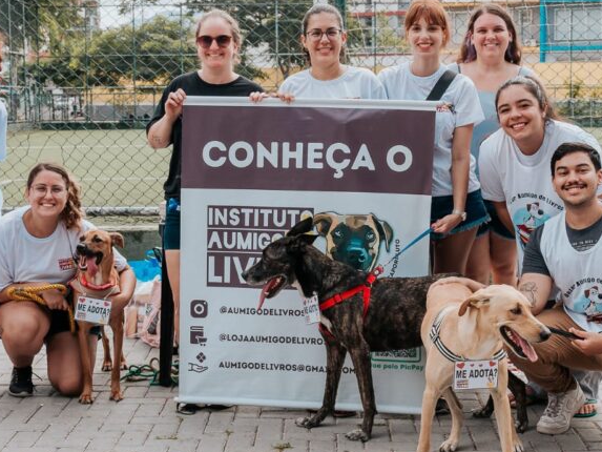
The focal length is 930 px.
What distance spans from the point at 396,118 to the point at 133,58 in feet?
16.0

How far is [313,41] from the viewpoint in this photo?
15.7 ft

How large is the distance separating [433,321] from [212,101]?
1533 mm

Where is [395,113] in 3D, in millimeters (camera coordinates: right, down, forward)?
(456, -547, 4534)

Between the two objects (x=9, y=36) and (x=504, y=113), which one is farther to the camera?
(x=9, y=36)

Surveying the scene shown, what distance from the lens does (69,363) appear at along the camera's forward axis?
503 cm

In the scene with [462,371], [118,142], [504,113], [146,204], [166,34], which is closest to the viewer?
[462,371]

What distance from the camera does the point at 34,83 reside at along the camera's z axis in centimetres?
1355

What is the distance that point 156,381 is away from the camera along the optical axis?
5355 mm

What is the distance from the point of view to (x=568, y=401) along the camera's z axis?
15.1 ft

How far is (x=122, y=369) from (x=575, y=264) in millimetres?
2694

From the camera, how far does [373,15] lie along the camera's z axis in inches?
325

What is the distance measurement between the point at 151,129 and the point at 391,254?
140 cm

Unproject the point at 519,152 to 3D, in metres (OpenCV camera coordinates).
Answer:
(1.09, -0.37, 4.71)

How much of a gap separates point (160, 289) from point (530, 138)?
2568 millimetres

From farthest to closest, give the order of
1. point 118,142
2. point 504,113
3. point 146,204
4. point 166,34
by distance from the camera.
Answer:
point 118,142 > point 146,204 > point 166,34 > point 504,113

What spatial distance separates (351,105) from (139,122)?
234 inches

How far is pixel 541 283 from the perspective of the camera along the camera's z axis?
175 inches

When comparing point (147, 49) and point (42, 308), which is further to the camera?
point (147, 49)

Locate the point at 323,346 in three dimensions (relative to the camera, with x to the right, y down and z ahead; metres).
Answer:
(0.11, 0.60, 4.68)

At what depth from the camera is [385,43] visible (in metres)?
8.24

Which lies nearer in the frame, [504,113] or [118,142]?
[504,113]

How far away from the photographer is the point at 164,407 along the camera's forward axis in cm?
492
